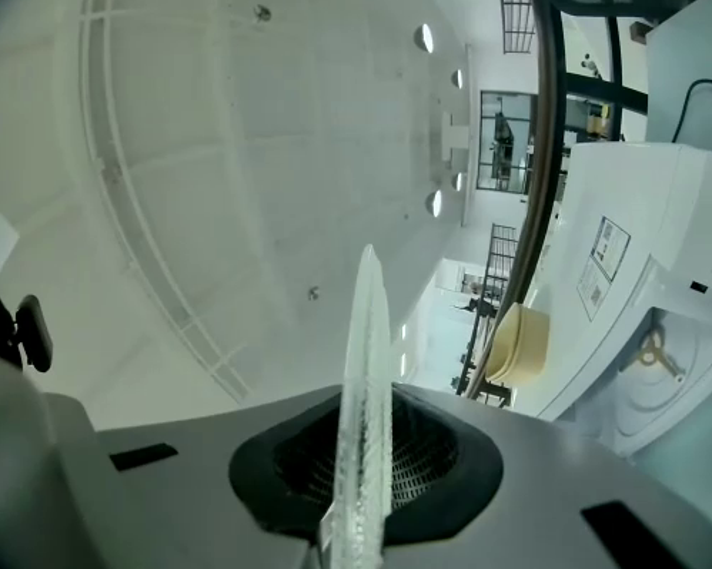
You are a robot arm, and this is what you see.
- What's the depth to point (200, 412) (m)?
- approx. 2.127 m
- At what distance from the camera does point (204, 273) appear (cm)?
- approx. 204.7 cm
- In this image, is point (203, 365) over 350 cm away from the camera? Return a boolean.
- false
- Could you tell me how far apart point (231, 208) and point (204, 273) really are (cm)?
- approx. 74.3 cm
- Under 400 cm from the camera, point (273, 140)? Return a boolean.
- true
